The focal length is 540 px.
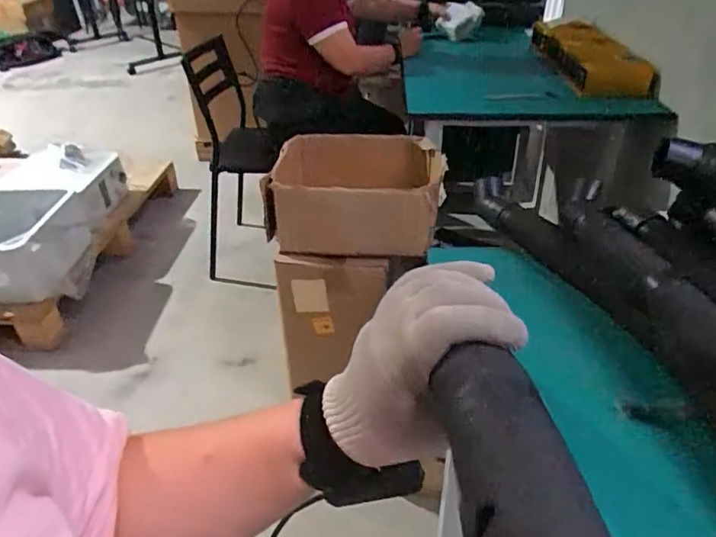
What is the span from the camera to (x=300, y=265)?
125.7 cm

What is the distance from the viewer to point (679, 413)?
51.2 centimetres

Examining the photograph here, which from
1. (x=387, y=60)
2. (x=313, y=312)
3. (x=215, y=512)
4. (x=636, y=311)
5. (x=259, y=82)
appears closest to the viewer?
(x=215, y=512)

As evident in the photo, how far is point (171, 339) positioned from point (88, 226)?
20.42 inches

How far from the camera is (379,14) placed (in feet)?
5.819

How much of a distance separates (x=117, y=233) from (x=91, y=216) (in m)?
0.197

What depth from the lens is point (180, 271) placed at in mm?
2139

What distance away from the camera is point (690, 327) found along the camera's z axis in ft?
1.757

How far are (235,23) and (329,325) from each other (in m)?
1.356

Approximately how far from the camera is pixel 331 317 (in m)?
1.298

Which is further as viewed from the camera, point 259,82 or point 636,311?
point 259,82

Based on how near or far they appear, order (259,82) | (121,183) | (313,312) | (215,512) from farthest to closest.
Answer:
(121,183)
(259,82)
(313,312)
(215,512)

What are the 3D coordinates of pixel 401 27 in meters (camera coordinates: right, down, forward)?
(0.141, -0.782, 1.762)

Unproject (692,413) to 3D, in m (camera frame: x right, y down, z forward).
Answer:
(0.311, 0.135, 0.505)

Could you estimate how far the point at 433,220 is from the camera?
3.966 feet

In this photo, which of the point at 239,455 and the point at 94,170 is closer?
the point at 239,455

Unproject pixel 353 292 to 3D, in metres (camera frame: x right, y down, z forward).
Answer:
(-0.011, 0.056, 1.268)

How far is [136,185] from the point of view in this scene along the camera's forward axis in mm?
2385

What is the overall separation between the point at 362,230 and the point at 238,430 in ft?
2.907

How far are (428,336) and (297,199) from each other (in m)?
0.996

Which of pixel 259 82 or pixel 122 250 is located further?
pixel 122 250

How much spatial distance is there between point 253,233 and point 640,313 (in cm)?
194.9

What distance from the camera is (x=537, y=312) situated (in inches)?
27.07
